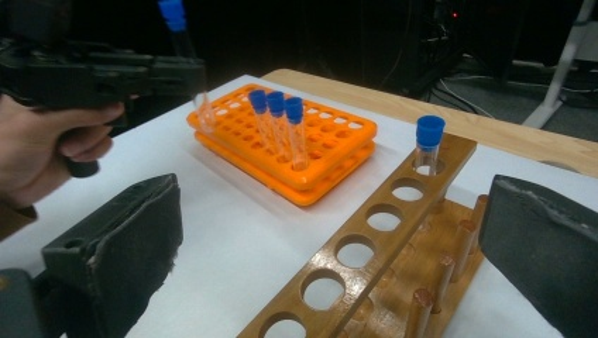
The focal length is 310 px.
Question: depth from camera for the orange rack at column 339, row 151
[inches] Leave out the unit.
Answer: 12.2

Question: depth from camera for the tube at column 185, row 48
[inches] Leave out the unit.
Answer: 9.6

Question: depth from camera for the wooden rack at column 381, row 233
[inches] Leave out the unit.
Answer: 7.0

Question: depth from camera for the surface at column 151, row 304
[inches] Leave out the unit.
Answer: 10.3

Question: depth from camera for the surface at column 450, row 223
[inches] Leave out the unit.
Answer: 10.2

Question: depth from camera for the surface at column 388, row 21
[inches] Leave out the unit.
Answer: 56.5

